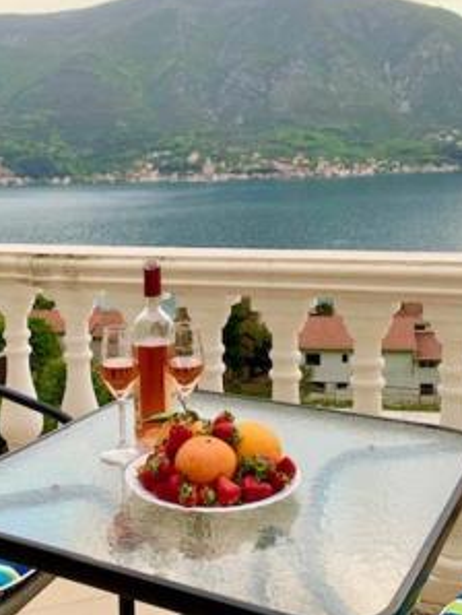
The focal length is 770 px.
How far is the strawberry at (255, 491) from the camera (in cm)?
116.3
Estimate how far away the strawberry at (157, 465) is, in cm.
119.6
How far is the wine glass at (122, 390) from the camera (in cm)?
142.9
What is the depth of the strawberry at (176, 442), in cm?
121.1
